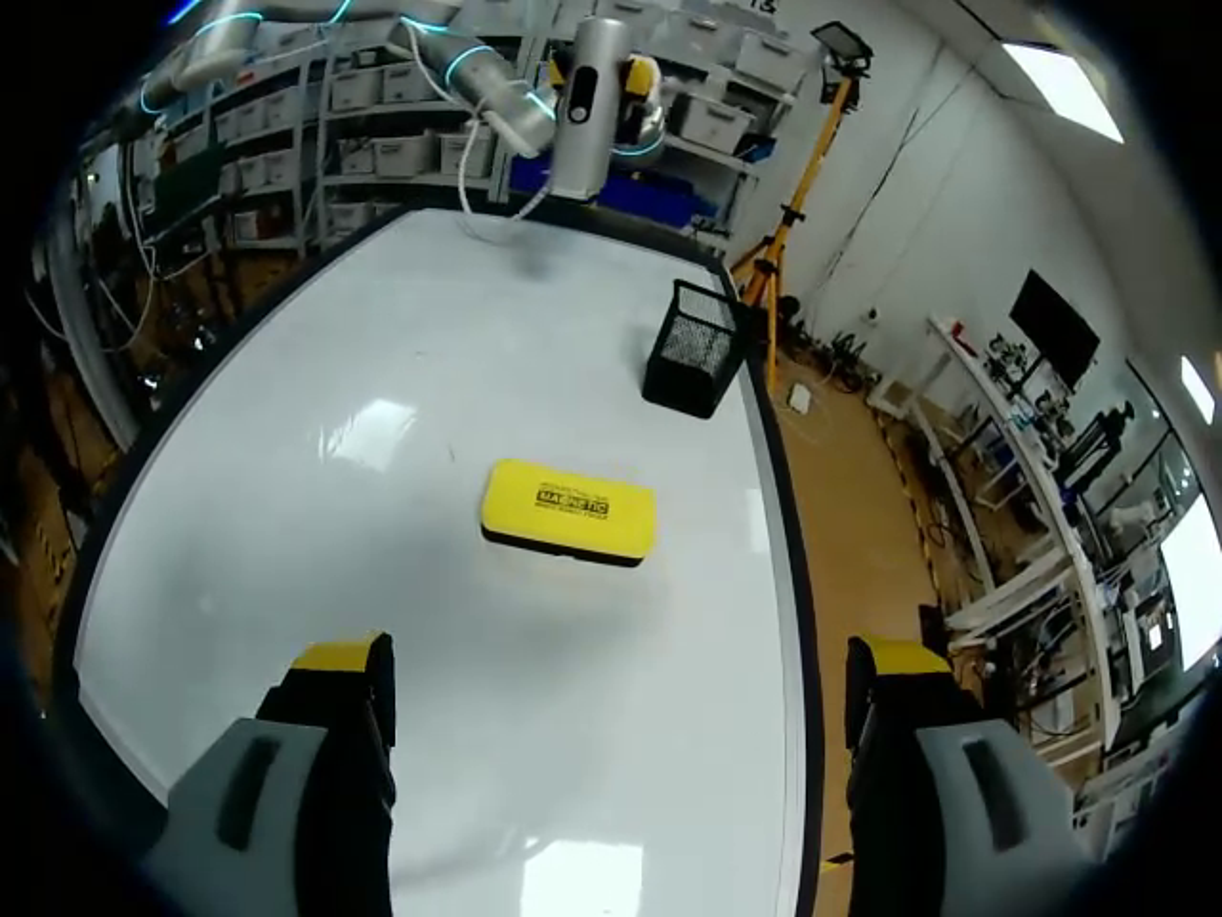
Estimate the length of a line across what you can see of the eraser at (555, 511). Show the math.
True size ≈ 11.4 cm
Opposite edges: (484, 496), (656, 532)
Size in pixels = sqrt((656 - 484)^2 + (532 - 496)^2) = 176 px
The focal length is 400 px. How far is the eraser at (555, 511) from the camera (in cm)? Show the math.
Depth = focal length * true size / size in pixels = 400 * 11.4 / 176 = 25.9 cm
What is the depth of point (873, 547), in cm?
145.8
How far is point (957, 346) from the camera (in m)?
1.53
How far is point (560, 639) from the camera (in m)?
0.22
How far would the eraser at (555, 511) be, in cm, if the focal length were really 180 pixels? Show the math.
Depth = focal length * true size / size in pixels = 180 * 11.4 / 176 = 11.7 cm
